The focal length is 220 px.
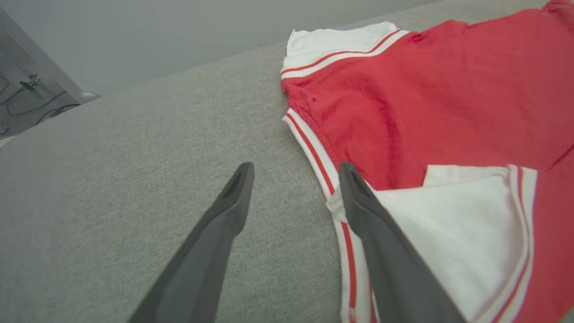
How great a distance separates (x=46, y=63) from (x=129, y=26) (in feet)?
0.626

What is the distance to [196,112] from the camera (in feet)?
0.722

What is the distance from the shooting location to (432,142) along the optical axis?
0.166 m

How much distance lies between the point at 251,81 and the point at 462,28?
246 mm

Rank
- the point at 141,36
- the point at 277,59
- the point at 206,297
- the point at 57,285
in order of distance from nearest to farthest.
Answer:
the point at 206,297 < the point at 57,285 < the point at 277,59 < the point at 141,36

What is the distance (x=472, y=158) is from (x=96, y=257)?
278 mm

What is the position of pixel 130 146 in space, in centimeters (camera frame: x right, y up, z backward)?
(-14.8, 0.8, -20.3)

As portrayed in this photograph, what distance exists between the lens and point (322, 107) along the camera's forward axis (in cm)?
18.5

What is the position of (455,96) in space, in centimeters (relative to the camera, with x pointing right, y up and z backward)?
(14.8, 5.0, -18.6)

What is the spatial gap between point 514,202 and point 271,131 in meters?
0.172

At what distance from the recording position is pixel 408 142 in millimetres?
166

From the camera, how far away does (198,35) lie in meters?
0.455

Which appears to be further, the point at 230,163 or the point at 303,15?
the point at 303,15

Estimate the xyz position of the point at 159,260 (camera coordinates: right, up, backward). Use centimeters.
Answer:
(-8.4, -7.1, -14.2)

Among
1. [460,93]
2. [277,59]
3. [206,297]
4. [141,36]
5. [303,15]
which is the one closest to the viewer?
[206,297]

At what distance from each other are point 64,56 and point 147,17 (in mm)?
191

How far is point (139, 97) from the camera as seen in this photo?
0.253 meters

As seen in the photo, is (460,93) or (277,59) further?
(277,59)

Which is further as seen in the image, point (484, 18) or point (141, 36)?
point (141, 36)

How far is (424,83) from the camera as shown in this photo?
19.9cm

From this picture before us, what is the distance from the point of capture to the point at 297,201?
6.08 inches

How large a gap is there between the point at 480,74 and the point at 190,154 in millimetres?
278

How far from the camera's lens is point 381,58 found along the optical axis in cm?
22.4
